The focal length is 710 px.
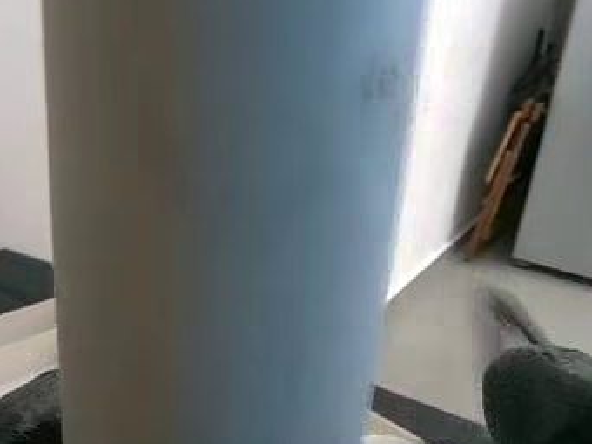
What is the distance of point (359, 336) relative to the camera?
64mm

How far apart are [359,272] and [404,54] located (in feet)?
0.059

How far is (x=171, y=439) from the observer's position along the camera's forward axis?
59 mm

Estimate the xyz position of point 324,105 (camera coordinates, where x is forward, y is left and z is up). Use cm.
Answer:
(5.5, -0.2, 0.9)

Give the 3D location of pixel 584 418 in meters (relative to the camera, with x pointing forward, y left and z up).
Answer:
(0.076, -0.031, -0.021)

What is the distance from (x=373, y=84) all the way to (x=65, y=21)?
25mm

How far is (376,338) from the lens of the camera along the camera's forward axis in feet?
0.221

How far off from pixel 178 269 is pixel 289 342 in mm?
11

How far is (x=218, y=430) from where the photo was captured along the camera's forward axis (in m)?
0.059

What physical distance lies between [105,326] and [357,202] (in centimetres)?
2.4

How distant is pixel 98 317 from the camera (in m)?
0.059

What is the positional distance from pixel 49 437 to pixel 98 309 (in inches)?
0.84

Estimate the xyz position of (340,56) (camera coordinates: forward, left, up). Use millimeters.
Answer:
(55, -3, 12)

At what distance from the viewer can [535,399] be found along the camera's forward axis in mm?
87

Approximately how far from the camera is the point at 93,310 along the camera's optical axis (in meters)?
0.059

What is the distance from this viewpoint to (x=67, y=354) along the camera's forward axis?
0.063m

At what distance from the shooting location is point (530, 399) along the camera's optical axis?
88 millimetres
